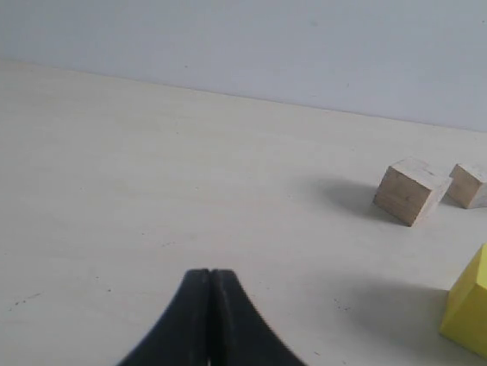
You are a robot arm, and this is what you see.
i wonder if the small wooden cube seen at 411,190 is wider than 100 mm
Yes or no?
No.
